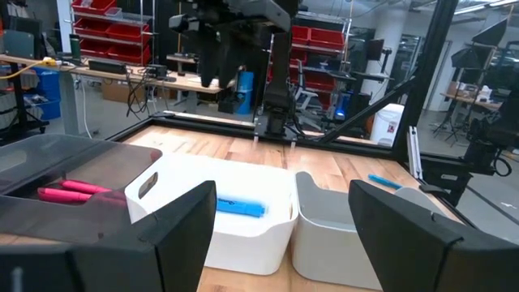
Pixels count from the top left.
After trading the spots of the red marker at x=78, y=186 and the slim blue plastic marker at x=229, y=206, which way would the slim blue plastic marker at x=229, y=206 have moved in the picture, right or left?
left
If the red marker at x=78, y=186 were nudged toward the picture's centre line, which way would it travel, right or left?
right
